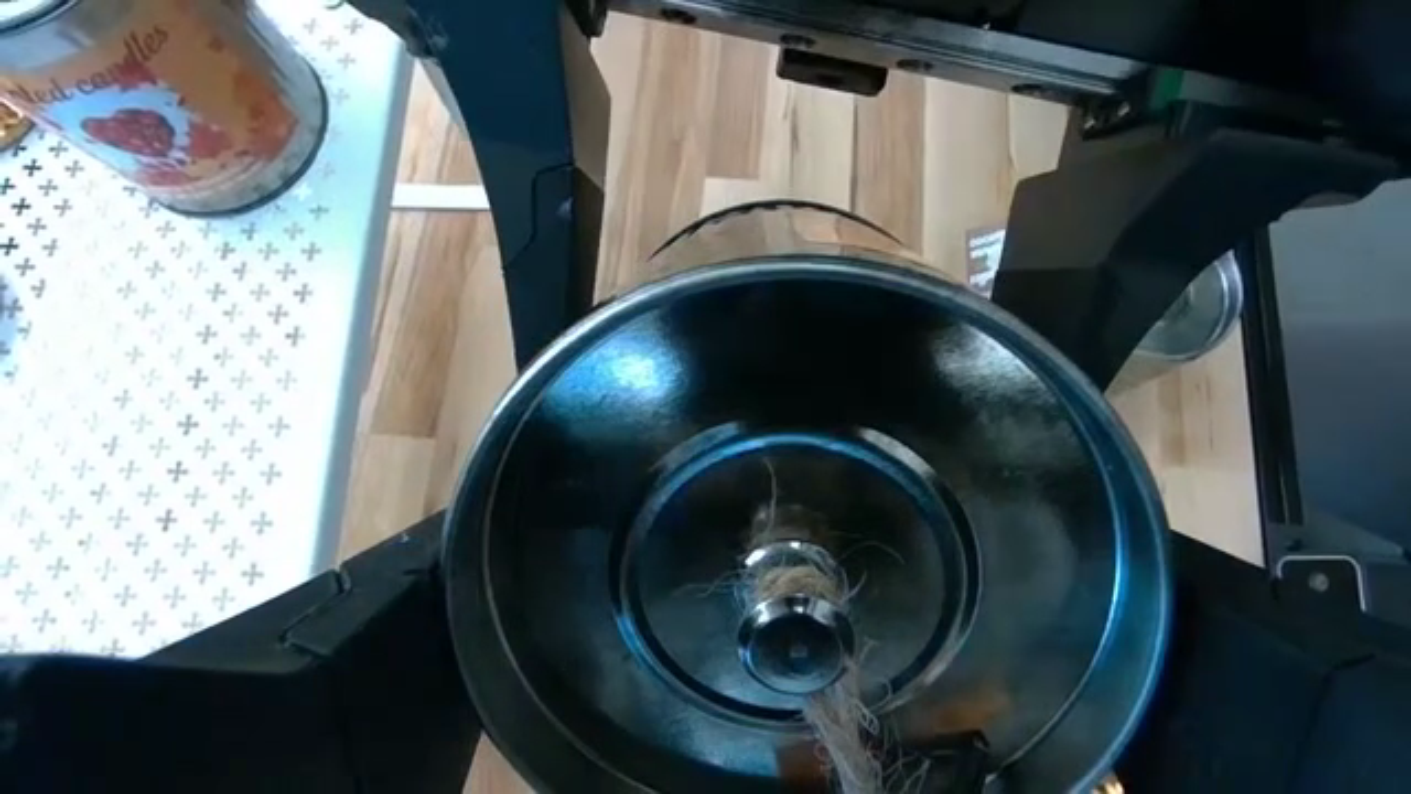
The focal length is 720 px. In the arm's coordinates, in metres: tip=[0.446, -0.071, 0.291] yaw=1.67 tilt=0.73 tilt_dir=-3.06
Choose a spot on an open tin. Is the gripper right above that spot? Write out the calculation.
Open tin: at (805, 550)
Going straight down, the gripper lands at: (776, 527)
Error right in the picture: about -0.001 m
Error up in the picture: about -0.010 m
Picture right, in the arm's axes = (cos(yaw), sin(yaw)) = (cos(1.67), sin(1.67)) = (-0.099, 0.995)
Picture up, in the arm's axes = (-sin(yaw), cos(yaw)) = (-0.995, -0.099)
Move = error right * picture right + error up * picture up = -0.001 * (-0.099, 0.995) + (-0.010) * (-0.995, -0.099) = (0.010, 0.000) m
New position = tip + move = (0.446, -0.071) + (0.010, 0.000) = (0.456, -0.071) m
Length of the move = sqrt(0.010^2 + 0.000^2) = 0.010 m
Lined up (within 0.02 m)? 0.010 < 0.02, so yes
